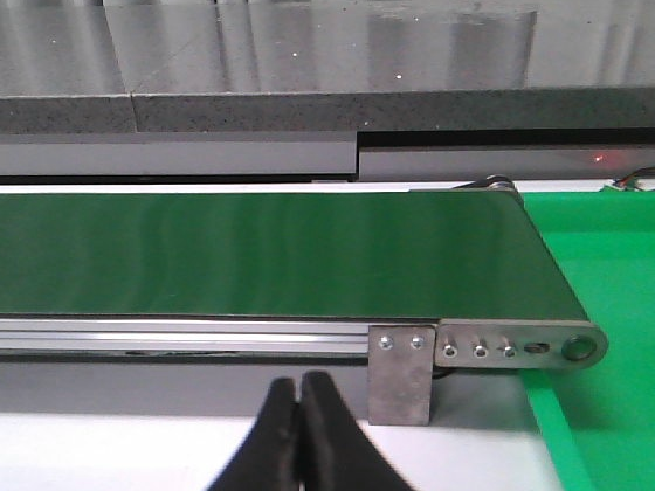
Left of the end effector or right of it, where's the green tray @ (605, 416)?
Right.

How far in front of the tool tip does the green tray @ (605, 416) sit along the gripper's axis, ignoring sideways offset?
6.7 inches.

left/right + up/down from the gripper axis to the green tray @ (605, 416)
6.5 inches right / 4.7 inches down.

